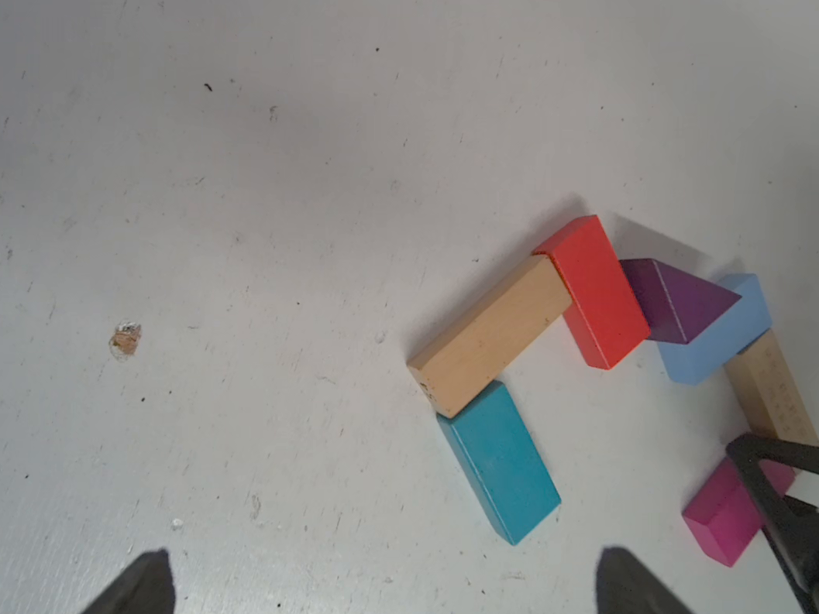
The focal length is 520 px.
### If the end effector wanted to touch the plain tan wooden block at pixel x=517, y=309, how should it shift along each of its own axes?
7.5 cm to the right, 3.3 cm down and 12.8 cm forward

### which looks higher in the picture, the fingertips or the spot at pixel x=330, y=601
the fingertips

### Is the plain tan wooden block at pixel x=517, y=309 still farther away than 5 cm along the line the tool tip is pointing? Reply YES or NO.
YES

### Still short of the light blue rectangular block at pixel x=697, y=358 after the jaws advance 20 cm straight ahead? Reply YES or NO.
NO

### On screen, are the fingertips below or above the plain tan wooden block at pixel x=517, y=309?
below

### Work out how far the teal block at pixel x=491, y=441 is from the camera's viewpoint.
~21.9 cm

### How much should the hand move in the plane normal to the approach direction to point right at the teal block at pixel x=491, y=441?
6.2 cm to the right and 7.6 cm down

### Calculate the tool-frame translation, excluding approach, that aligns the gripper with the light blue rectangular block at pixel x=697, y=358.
17.3 cm to the right and 6.9 cm down

